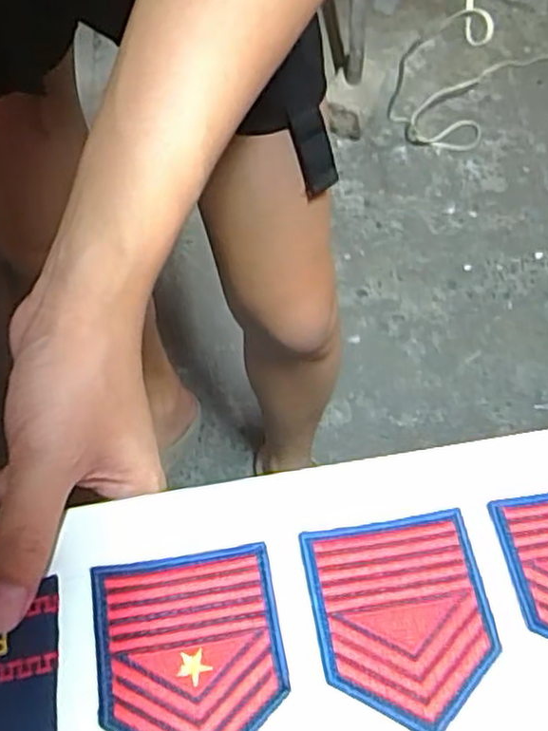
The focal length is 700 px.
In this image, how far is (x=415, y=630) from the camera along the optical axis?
253mm

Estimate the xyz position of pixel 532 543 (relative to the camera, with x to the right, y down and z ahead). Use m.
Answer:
(0.099, 0.068, 0.271)

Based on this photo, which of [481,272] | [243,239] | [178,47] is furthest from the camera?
[481,272]

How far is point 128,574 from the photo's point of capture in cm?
25.4

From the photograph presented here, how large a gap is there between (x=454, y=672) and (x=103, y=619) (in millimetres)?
125

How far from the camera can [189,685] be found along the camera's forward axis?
0.240 metres

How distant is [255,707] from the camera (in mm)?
238

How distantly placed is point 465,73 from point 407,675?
1.420 m

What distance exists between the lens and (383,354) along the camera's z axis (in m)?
1.123

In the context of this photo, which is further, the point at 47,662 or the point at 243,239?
the point at 243,239

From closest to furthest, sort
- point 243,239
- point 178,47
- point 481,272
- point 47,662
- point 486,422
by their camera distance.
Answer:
point 47,662, point 178,47, point 243,239, point 486,422, point 481,272

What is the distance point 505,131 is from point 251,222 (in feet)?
3.350

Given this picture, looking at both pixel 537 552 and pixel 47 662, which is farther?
pixel 537 552

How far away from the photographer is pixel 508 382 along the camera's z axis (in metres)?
1.111

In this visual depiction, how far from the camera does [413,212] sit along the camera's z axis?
4.120 feet

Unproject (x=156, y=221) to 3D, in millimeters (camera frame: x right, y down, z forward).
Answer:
(-46, -56, 269)

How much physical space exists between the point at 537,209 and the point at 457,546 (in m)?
1.138

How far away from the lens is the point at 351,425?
1062mm

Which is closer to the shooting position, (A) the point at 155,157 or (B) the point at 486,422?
(A) the point at 155,157

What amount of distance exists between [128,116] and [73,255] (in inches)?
2.30

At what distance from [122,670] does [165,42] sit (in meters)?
0.230

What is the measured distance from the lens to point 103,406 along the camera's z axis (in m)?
0.255

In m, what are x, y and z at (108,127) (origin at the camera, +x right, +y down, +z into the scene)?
(-0.065, -0.094, 0.273)
